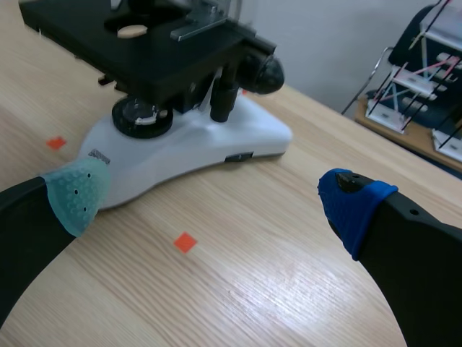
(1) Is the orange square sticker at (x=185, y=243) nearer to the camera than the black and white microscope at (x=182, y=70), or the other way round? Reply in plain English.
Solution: That's the black and white microscope.
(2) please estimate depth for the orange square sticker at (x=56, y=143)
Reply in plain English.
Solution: 35.6 cm, roughly.
